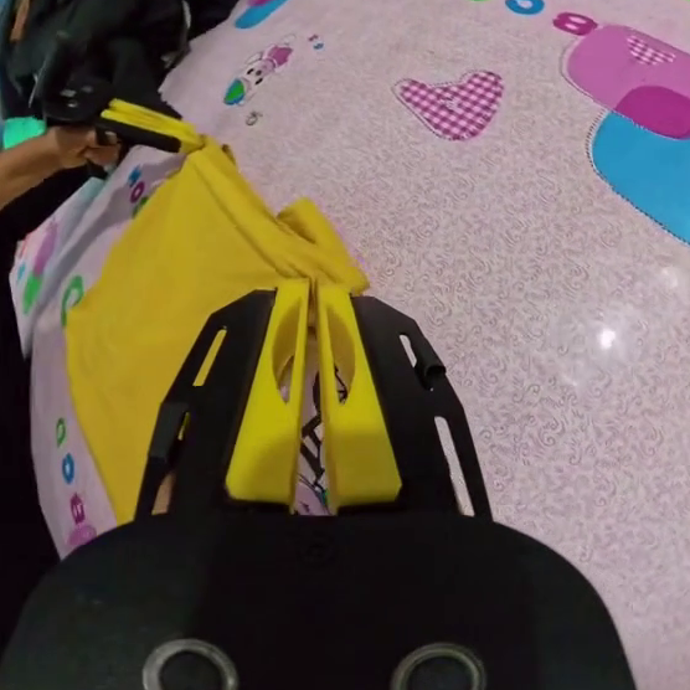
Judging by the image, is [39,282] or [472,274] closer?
[472,274]

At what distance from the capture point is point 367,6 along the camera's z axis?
27.4 cm

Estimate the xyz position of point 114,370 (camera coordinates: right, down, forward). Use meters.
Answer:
(-0.226, 0.034, 0.301)

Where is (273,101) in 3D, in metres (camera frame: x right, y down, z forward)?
(-0.073, -0.255, 0.301)

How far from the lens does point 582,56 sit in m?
0.17

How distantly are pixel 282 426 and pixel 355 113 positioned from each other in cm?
27.6

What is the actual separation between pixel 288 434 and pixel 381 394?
2.4 cm

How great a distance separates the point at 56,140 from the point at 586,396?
1.626ft

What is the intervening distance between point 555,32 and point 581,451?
0.31m

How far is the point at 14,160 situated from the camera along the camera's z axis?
23.7cm

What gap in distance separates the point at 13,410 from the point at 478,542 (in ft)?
2.12

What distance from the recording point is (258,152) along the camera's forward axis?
293 mm

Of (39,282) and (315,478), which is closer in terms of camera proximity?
(315,478)

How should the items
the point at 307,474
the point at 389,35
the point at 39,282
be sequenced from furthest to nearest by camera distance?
1. the point at 39,282
2. the point at 389,35
3. the point at 307,474

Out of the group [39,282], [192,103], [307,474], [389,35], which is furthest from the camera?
[39,282]

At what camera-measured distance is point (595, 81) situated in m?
0.17

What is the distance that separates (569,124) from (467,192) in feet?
0.30

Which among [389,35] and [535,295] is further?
[389,35]

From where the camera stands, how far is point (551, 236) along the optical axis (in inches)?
6.94

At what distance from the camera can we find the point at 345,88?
10.25 inches

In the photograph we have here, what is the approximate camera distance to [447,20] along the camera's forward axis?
22.5cm

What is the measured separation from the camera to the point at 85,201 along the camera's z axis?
0.49 metres

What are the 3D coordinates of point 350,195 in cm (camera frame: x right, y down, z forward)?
(0.6, -10.9, 23.9)
